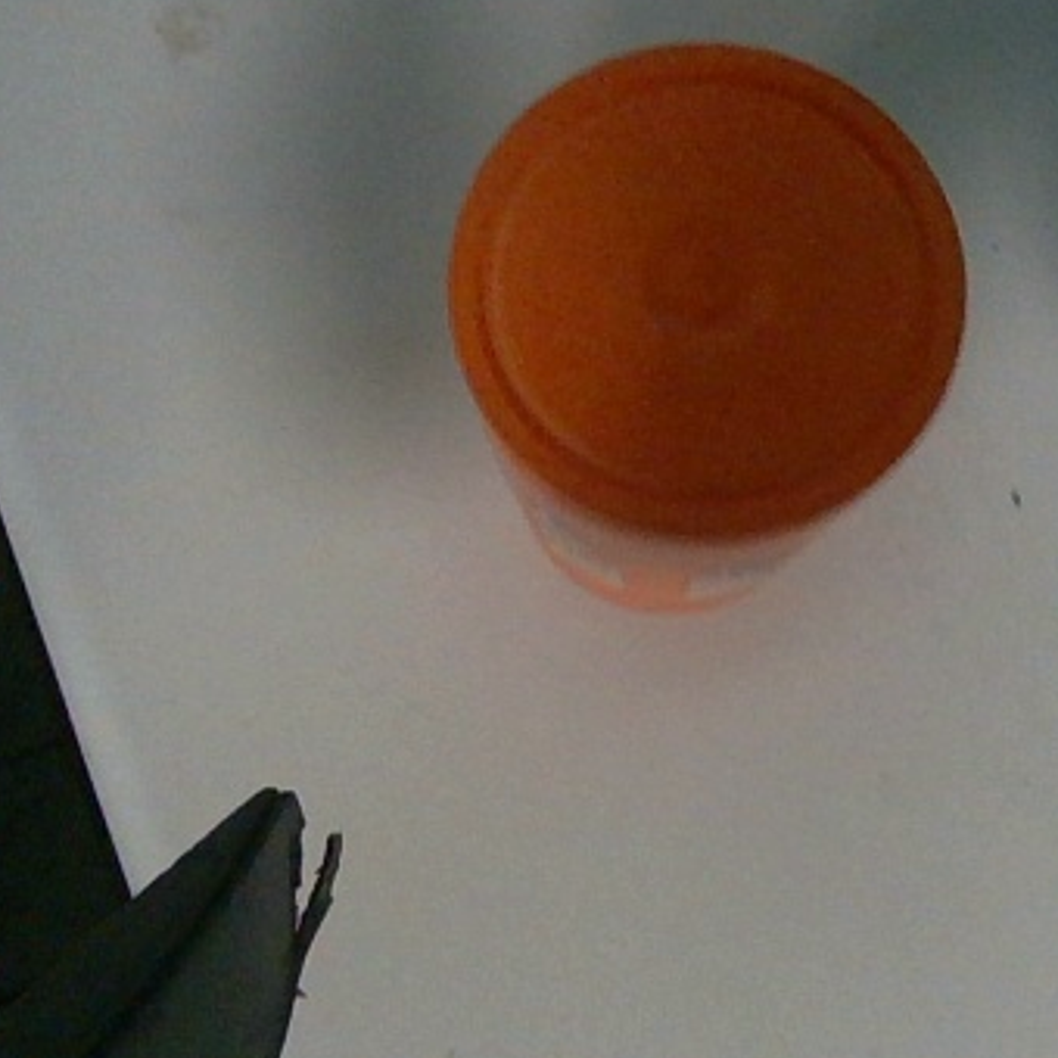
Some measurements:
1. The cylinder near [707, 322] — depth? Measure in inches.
4.3 in
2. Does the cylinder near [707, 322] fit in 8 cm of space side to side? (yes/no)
yes
